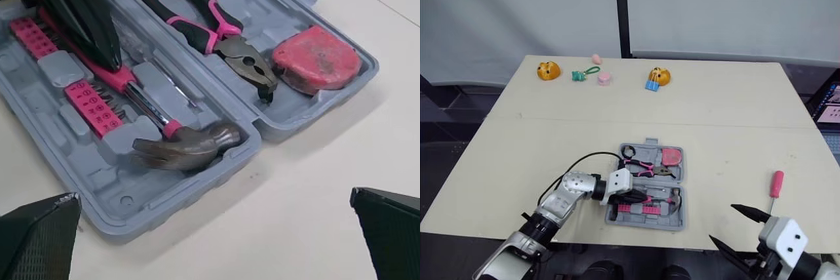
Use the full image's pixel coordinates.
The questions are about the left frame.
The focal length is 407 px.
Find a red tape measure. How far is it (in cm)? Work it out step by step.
Pixel: (314, 58)
Edges: (289, 37), (347, 83)
Size in pixels = sqrt((347 - 289)^2 + (83 - 37)^2) = 74 px
Real size ≈ 5.9 cm
Depth = focal length * real size / size in pixels = 407 * 5.9 / 74 = 32.5 cm
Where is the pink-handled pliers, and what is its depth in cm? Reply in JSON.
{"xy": [230, 27], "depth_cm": 31.3}
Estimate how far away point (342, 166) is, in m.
0.279
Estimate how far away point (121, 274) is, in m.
0.221
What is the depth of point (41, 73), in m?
0.279
